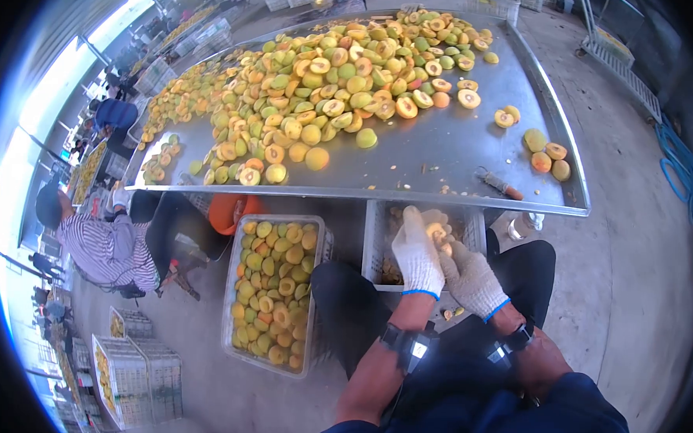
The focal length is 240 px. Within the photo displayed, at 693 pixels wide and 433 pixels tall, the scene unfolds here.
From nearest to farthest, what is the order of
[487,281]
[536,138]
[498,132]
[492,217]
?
1. [487,281]
2. [536,138]
3. [498,132]
4. [492,217]

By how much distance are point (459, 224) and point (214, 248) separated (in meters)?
1.191

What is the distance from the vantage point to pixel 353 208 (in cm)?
104.6

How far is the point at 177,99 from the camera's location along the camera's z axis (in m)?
1.042

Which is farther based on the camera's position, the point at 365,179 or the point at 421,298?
the point at 365,179

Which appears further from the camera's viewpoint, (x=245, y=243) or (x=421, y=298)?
(x=245, y=243)

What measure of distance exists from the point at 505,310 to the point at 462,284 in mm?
86

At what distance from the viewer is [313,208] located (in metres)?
1.072

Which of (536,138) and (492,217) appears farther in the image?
(492,217)

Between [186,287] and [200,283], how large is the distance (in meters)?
0.091

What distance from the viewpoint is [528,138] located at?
51.9cm

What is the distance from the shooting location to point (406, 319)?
32.7cm

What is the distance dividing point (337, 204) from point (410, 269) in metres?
0.742

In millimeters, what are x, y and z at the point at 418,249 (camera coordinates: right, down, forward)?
(106, 48, 343)

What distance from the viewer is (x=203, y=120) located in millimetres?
1040

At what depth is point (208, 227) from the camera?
113.1cm

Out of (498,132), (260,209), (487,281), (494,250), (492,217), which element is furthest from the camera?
(260,209)

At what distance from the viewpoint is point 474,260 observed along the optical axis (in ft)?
1.088

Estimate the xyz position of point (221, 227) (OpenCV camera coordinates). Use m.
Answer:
(-0.587, 0.050, 1.019)

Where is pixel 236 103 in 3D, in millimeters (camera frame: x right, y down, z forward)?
(-498, -501, 913)

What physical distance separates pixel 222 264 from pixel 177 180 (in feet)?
1.605

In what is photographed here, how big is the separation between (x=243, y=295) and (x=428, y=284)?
687 mm

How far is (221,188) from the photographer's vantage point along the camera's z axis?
0.719 meters
